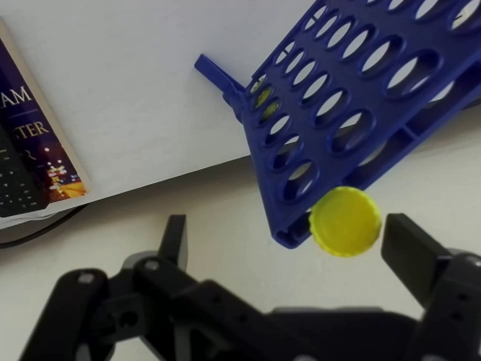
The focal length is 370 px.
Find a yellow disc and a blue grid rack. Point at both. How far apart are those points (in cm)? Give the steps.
Yellow disc: at (346, 213), depth ≈ 16.5 cm
Blue grid rack: at (334, 119), depth ≈ 19.1 cm
Offset across the image ≈ 4.7 cm
Depth offset = 19.1 - 16.5 = 2.6 cm
Total distance = √(offset across the image² + depth offset²) = √(4.7² + 2.6²) = 5.4 cm
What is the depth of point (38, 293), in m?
0.42
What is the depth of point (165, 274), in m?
0.11
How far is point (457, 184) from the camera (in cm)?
38.6
